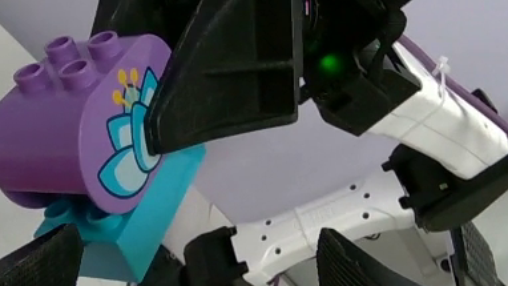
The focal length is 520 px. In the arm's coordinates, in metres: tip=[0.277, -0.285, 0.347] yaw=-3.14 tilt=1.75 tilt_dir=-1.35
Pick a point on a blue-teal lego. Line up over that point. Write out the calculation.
Blue-teal lego: at (121, 242)
Spot straight below the gripper: (148, 265)
Offset right in the picture: about -0.014 m
Offset up in the picture: about -0.004 m
Picture right, in the arm's axes = (cos(yaw), sin(yaw)) = (cos(-3.14), sin(-3.14)) = (-1.000, -0.002)
Picture up, in the arm's axes = (-sin(yaw), cos(yaw)) = (0.002, -1.000)
Move = offset right * picture right + offset up * picture up = -0.014 * (-1.000, -0.002) + (-0.004) * (0.002, -1.000) = (0.014, 0.004) m
Goal = tip + move = (0.277, -0.285) + (0.014, 0.004) = (0.291, -0.281) m
Distance to move = sqrt(0.014^2 + 0.004^2) = 0.015 m
Lined up already (within 0.02 m)? 0.015 < 0.02, so yes
